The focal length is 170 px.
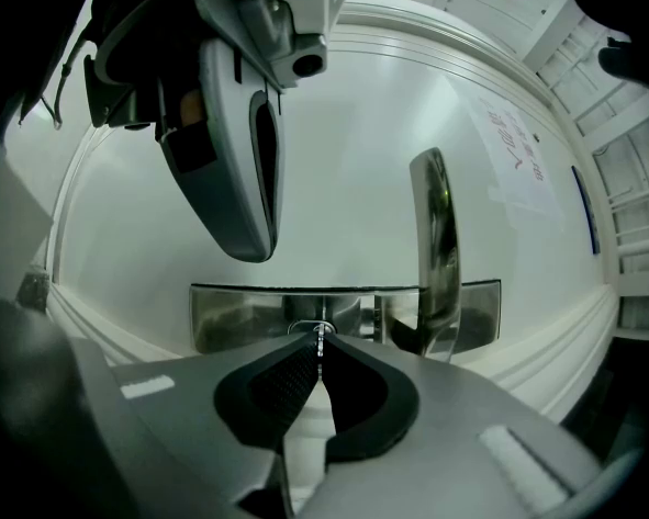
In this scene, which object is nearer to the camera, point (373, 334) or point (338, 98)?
point (373, 334)

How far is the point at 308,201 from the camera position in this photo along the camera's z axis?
152 millimetres

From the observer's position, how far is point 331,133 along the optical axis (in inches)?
6.22

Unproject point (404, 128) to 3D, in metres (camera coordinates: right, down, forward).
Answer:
(0.097, -0.158, 0.155)

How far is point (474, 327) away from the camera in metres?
0.125

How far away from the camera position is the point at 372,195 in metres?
0.149

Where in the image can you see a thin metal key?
(321, 330)

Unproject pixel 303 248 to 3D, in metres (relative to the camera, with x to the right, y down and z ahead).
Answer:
(-0.019, -0.010, 0.148)

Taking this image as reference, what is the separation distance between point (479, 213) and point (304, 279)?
205 millimetres

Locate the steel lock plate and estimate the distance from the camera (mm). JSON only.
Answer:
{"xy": [232, 311], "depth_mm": 136}

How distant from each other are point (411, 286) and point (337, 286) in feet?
0.222

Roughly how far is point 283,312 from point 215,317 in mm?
69

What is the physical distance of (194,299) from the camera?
141 millimetres

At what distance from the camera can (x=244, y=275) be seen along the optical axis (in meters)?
0.146

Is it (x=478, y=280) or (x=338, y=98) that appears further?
(x=338, y=98)

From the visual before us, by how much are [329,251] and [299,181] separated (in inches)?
3.05

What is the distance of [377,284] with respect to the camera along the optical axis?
5.57 inches

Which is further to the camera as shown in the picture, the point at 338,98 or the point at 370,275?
the point at 338,98

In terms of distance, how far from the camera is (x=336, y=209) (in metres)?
0.150
